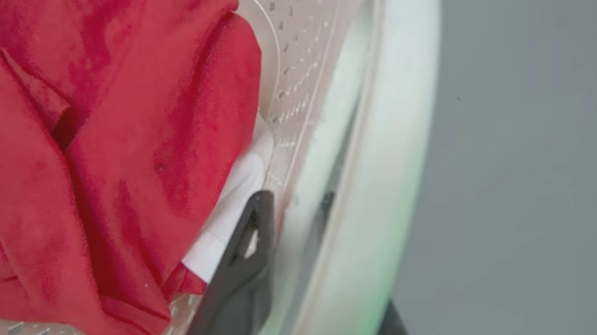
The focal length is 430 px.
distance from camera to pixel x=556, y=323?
450 millimeters.
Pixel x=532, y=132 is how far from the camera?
477 millimeters.
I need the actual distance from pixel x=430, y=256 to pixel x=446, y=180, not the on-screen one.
84 millimeters.
